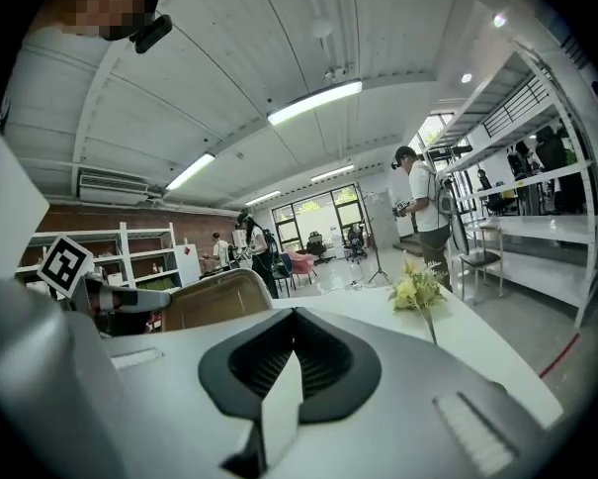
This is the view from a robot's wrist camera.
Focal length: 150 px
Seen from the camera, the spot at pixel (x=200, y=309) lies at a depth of 0.22m.
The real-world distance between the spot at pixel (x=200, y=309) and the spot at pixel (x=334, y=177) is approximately 4.85m.
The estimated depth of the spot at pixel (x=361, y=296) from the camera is 0.53m.
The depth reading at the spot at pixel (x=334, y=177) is 4.42m.
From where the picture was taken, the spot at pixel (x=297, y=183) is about 4.38m away.
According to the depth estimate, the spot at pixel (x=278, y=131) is 2.14m from the camera.
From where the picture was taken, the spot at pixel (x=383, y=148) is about 3.26m away.
